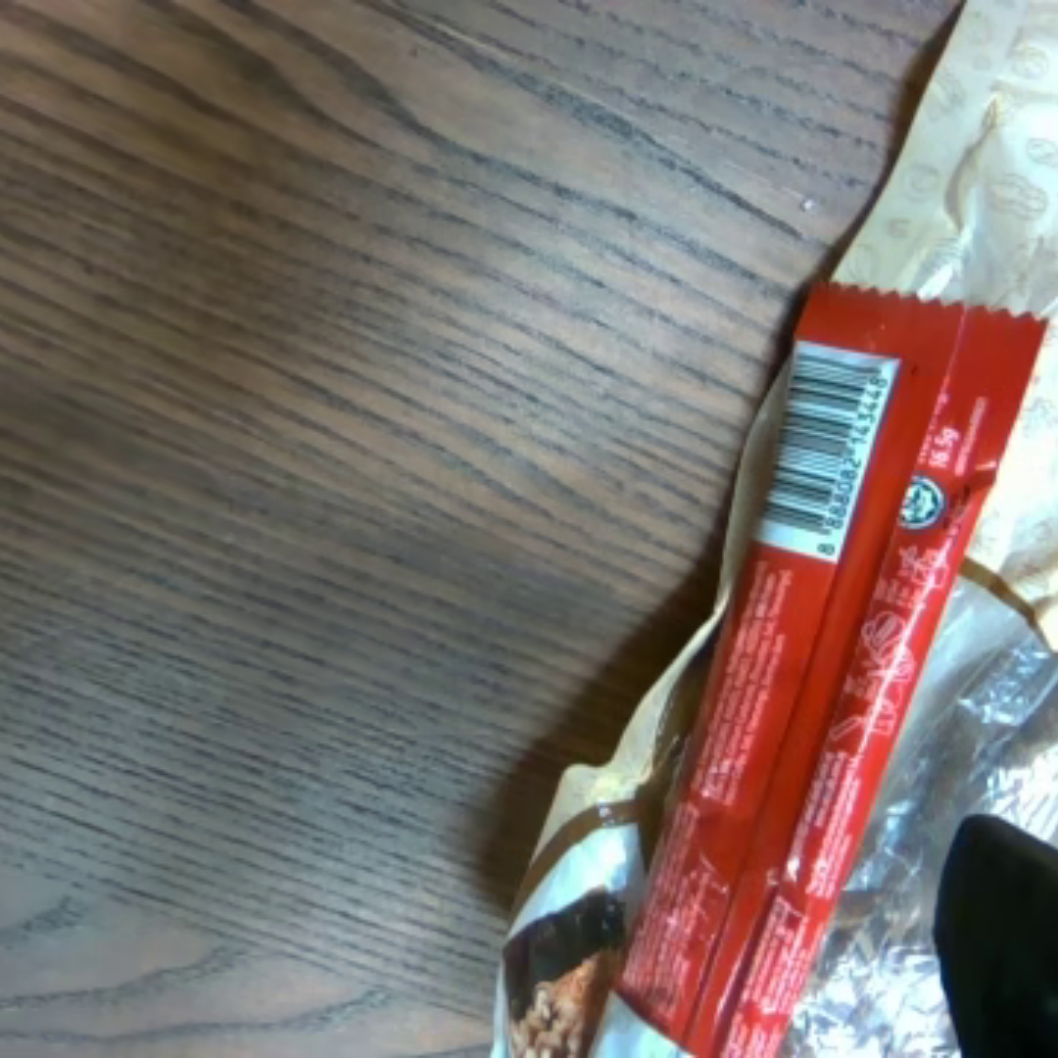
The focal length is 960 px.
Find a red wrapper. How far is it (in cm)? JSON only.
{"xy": [909, 371], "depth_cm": 14.4}
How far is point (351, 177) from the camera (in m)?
0.148
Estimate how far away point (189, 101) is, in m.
0.144
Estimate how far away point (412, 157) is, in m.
0.148
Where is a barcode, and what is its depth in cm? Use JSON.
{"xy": [839, 380], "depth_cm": 14.8}
